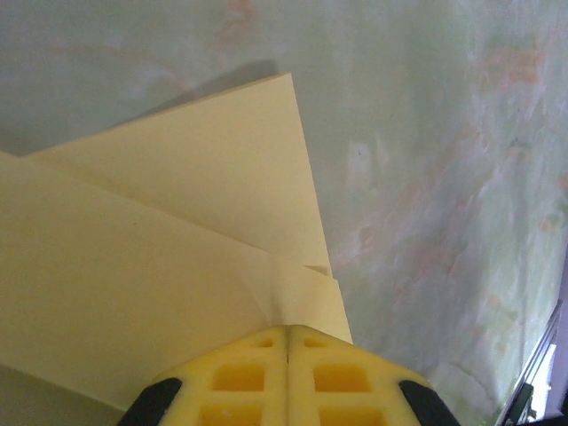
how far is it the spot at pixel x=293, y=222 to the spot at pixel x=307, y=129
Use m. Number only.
0.024
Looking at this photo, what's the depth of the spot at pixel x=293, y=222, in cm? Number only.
8.9
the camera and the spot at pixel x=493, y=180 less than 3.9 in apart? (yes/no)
no
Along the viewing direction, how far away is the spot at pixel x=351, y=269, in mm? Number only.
115
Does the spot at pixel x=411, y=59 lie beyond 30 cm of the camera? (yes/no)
no
